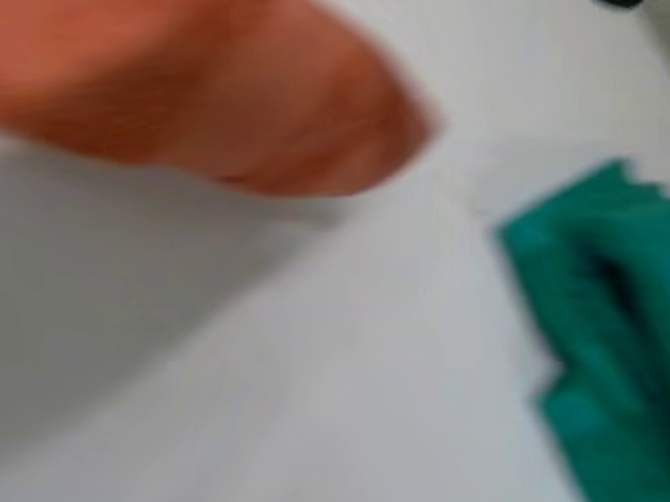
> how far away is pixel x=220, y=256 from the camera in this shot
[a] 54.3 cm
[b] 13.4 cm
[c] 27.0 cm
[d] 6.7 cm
c
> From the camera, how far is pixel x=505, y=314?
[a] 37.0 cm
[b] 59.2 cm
a
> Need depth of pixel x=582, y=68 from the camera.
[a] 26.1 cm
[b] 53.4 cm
b
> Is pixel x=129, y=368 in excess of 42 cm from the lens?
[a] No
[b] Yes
a
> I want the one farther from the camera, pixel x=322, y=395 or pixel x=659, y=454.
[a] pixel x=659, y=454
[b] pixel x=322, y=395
a
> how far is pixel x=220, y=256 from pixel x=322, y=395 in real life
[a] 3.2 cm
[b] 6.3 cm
b
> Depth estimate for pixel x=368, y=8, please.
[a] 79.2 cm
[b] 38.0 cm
b
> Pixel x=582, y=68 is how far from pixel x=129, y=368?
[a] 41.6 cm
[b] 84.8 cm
a
